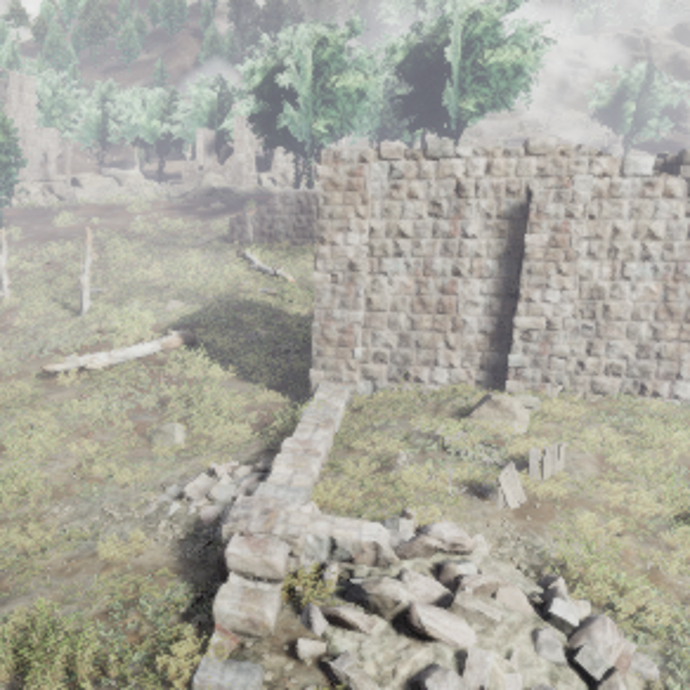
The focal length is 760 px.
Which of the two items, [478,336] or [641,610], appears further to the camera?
[478,336]

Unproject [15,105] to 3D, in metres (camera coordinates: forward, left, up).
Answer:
(72.83, 32.59, 23.59)

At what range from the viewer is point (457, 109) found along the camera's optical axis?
5008 cm

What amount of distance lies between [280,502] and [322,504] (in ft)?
5.25

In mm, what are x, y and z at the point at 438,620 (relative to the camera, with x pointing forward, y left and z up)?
(10150, -1199, -3693)

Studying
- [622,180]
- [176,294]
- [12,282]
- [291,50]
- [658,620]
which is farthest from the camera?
[291,50]

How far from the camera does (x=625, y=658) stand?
10.8 metres

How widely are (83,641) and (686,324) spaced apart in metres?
16.2

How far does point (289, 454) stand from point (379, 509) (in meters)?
2.31

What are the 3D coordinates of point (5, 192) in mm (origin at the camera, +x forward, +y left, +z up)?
(50018, 23327, 10507)

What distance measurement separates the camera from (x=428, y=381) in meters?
21.3

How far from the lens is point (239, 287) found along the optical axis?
1385 inches

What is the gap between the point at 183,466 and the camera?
17452mm

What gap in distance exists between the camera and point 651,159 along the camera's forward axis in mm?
19656

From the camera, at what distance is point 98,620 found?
35.2 ft

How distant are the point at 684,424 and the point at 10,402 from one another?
57.3 ft

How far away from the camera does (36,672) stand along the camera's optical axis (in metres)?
9.39

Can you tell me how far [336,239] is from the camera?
2035cm

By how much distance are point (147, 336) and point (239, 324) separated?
3.69 metres

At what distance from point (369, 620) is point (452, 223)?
12.3 m

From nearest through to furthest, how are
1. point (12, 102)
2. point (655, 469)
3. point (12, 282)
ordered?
point (655, 469) < point (12, 282) < point (12, 102)

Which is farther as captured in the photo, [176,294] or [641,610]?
[176,294]
